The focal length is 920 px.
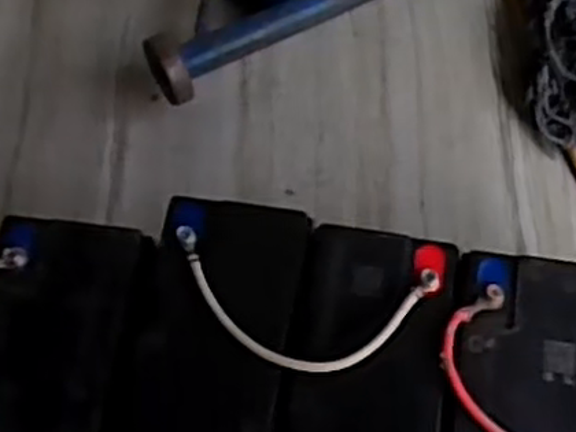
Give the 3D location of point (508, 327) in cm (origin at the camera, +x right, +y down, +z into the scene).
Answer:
(10.7, 5.4, 44.5)

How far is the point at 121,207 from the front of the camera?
0.662 meters

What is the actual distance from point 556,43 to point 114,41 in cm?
33.8

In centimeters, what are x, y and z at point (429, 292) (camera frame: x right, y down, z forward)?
(7.0, 3.8, 45.1)

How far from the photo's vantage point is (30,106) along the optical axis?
706mm

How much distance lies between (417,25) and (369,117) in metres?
0.098

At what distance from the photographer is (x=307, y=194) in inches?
25.80

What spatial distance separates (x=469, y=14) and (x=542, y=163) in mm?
141

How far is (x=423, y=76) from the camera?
0.699m

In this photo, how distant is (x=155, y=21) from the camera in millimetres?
742

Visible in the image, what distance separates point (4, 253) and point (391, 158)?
0.995 feet

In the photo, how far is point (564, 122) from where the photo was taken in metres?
0.648

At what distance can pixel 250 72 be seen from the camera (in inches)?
28.04

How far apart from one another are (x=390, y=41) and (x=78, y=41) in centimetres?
24.3

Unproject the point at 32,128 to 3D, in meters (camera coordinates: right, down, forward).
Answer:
(-0.188, -0.065, 0.697)

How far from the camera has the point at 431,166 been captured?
66.7 cm

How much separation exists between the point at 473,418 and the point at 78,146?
0.385 metres

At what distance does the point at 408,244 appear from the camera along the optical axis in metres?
0.465
